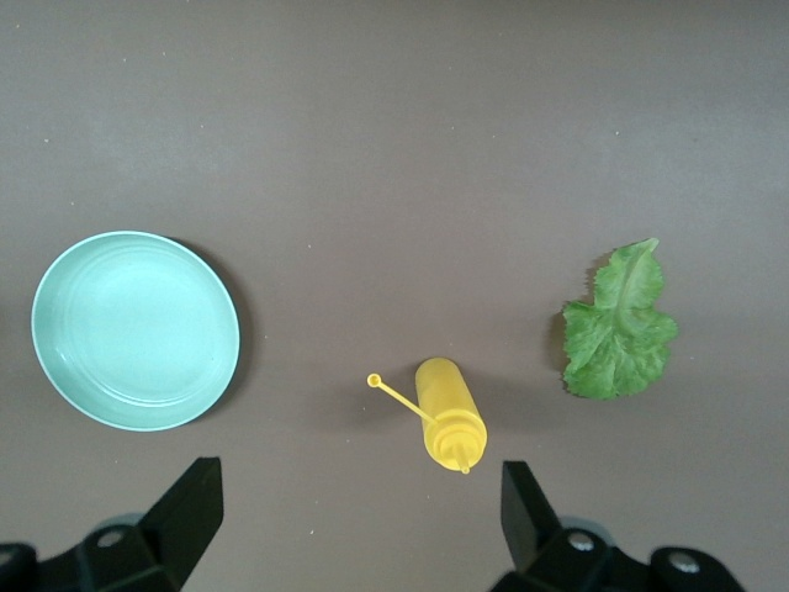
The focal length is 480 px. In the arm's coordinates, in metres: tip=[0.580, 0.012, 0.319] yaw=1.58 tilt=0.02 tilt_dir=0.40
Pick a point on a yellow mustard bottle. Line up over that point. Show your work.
Yellow mustard bottle: at (451, 427)
Going straight down, the gripper lands at: (381, 314)
Gap right in the image: about 0.052 m
Gap up in the image: about -0.061 m
Image right, in the arm's axes = (cos(yaw), sin(yaw)) = (cos(1.58), sin(1.58)) = (-0.009, 1.000)
Image up, in the arm's axes = (-sin(yaw), cos(yaw)) = (-1.000, -0.009)
Move = gap right * image right + gap up * image up = 0.052 * (-0.009, 1.000) + (-0.061) * (-1.000, -0.009) = (0.061, 0.053) m
New position = tip + move = (0.580, 0.012) + (0.061, 0.053) = (0.641, 0.065) m
Length of the move = sqrt(0.061^2 + 0.053^2) = 0.081 m
Lined up before the move (within 0.02 m)? 0.081 >= 0.02, so no
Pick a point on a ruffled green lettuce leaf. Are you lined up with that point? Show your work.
Ruffled green lettuce leaf: at (620, 326)
Going straight down, the gripper lands at: (381, 314)
Gap right in the image: about 0.237 m
Gap up in the image: about -0.014 m
Image right, in the arm's axes = (cos(yaw), sin(yaw)) = (cos(1.58), sin(1.58)) = (-0.009, 1.000)
Image up, in the arm's axes = (-sin(yaw), cos(yaw)) = (-1.000, -0.009)
Move = gap right * image right + gap up * image up = 0.237 * (-0.009, 1.000) + (-0.014) * (-1.000, -0.009) = (0.012, 0.237) m
New position = tip + move = (0.580, 0.012) + (0.012, 0.237) = (0.592, 0.249) m
Length of the move = sqrt(0.012^2 + 0.237^2) = 0.237 m
Lined up (within 0.02 m)? 0.237 >= 0.02, so no
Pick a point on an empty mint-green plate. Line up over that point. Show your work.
Empty mint-green plate: at (134, 328)
Going straight down, the gripper lands at: (381, 314)
Gap right in the image: about -0.247 m
Gap up in the image: about -0.010 m
Image right, in the arm's axes = (cos(yaw), sin(yaw)) = (cos(1.58), sin(1.58)) = (-0.009, 1.000)
Image up, in the arm's axes = (-sin(yaw), cos(yaw)) = (-1.000, -0.009)
Move = gap right * image right + gap up * image up = -0.247 * (-0.009, 1.000) + (-0.010) * (-1.000, -0.009) = (0.012, -0.247) m
New position = tip + move = (0.580, 0.012) + (0.012, -0.247) = (0.592, -0.235) m
Length of the move = sqrt(0.012^2 + (-0.247)^2) = 0.247 m
Lined up before the move (within 0.02 m)? 0.247 >= 0.02, so no
